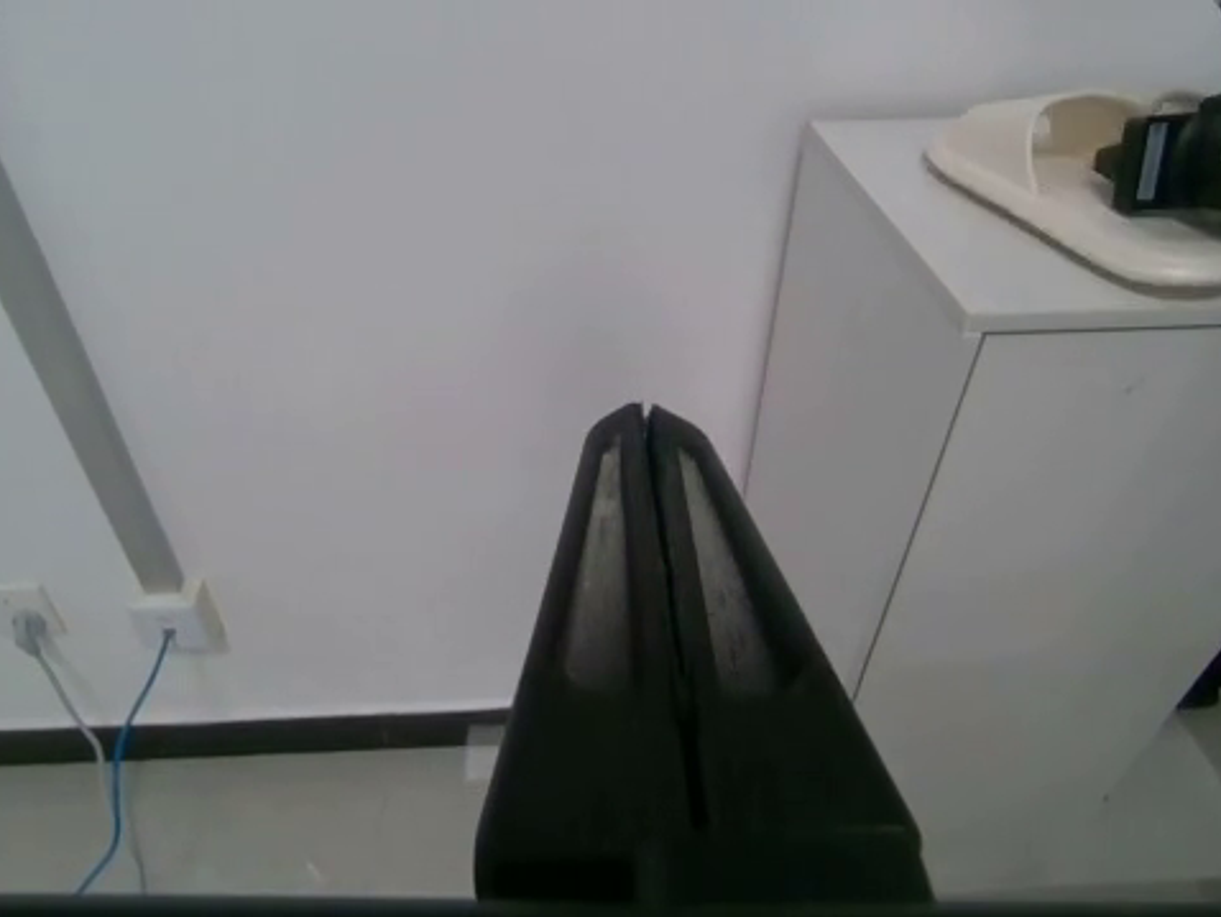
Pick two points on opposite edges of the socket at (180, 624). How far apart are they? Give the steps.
Actual size: about 6.9 cm
Endpoints: (139, 638), (214, 613)
Size in the image = sqrt((214 - 139)^2 + (638 - 613)^2) = 79 px
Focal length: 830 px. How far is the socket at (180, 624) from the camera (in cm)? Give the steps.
Depth = focal length * actual size / size in the image = 830 * 6.9 / 79 = 72.5 cm
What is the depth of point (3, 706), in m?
0.766
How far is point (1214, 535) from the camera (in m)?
0.404
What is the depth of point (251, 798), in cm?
80.6
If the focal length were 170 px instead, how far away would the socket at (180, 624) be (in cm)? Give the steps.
Depth = focal length * actual size / size in the image = 170 * 6.9 / 79 = 14.8 cm
